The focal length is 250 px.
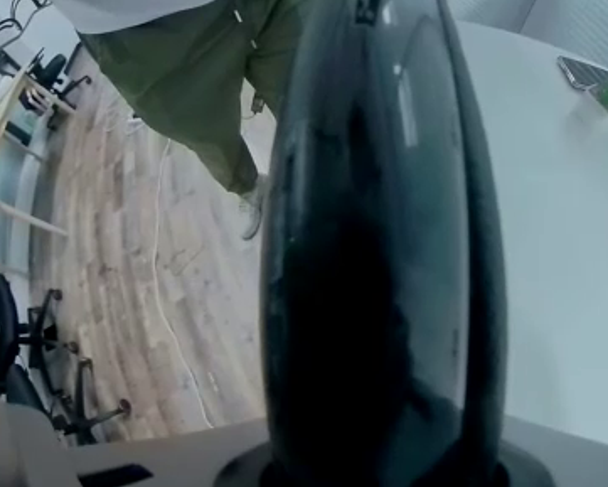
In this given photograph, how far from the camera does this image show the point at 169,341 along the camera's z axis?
1165 mm

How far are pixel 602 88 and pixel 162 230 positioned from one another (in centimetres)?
164.1

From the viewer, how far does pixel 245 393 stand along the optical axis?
991mm

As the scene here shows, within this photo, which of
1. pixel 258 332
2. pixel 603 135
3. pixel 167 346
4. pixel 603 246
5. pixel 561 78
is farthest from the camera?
pixel 167 346

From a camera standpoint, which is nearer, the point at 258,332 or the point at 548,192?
the point at 548,192

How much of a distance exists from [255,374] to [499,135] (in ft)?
3.633

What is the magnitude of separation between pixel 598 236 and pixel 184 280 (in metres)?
1.402

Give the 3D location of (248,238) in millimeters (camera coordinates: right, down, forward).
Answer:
(-247, -23, 1179)

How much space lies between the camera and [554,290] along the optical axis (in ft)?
0.549

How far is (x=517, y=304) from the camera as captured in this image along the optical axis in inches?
6.96

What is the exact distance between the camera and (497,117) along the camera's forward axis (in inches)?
9.46

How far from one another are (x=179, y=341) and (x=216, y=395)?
29.9 cm

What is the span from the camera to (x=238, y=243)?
46.99 inches

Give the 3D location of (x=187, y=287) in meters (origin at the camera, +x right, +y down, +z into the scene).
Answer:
(-0.548, 0.191, 1.210)

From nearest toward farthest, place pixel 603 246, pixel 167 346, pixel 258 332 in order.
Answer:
pixel 603 246
pixel 258 332
pixel 167 346

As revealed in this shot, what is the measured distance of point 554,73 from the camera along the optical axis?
0.801 feet

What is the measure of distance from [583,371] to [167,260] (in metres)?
1.502

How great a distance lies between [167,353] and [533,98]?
4.933 ft

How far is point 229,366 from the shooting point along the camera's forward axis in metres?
1.043

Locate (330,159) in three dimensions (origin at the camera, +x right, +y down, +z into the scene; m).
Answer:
(0.004, -0.016, 0.047)

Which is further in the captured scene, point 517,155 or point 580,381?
point 517,155

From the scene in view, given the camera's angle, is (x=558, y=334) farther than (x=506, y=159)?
No

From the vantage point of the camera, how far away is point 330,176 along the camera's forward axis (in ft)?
0.153
